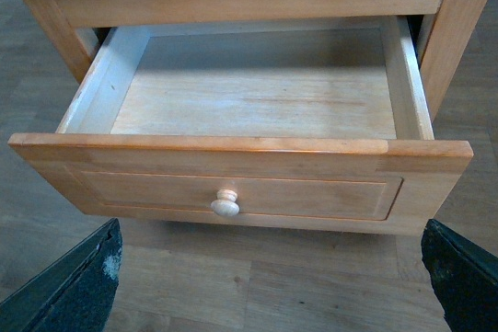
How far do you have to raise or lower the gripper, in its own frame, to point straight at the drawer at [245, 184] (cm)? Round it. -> down 12
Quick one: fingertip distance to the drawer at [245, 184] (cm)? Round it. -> 22
